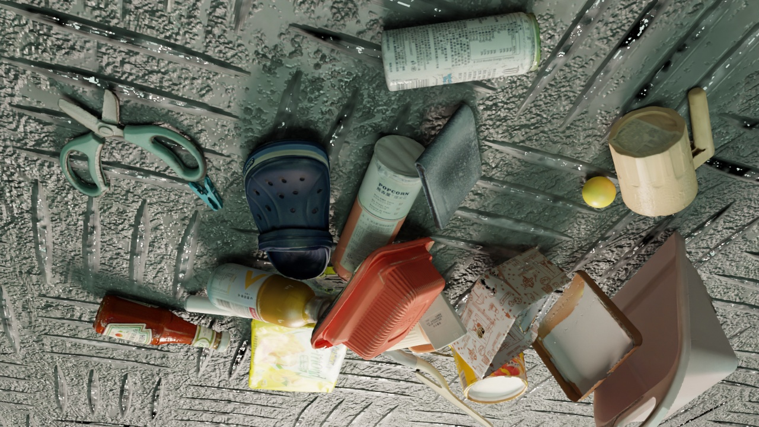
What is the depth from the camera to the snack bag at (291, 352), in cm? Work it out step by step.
Edge pixels: (250, 356), (344, 356)
Actual size across the view ≈ 16.0 cm
Size in pixels = 344 - 250 = 94 px
Focal length ≈ 540 px
Depth = focal length · actual size / size in pixels = 540 · 16.0 / 94 = 91.9 cm
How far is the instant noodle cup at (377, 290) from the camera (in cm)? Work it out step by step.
Edge pixels: (430, 239), (347, 347)
Actual size across the view ≈ 17.9 cm
Size in pixels = √((430 - 347)² + (347 - 239)²) = 136 px
Depth = focal length · actual size / size in pixels = 540 · 17.9 / 136 = 71.1 cm
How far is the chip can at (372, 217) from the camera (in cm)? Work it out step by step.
Edge pixels: (404, 136), (347, 281)
Actual size across the view ≈ 19.7 cm
Size in pixels = √((404 - 347)² + (281 - 136)²) = 156 px
Depth = focal length · actual size / size in pixels = 540 · 19.7 / 156 = 68.2 cm
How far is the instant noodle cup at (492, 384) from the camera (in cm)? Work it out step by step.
Edge pixels: (458, 376), (526, 376)
Actual size across the view ≈ 12.0 cm
Size in pixels = 526 - 458 = 68 px
Depth = focal length · actual size / size in pixels = 540 · 12.0 / 68 = 95.3 cm
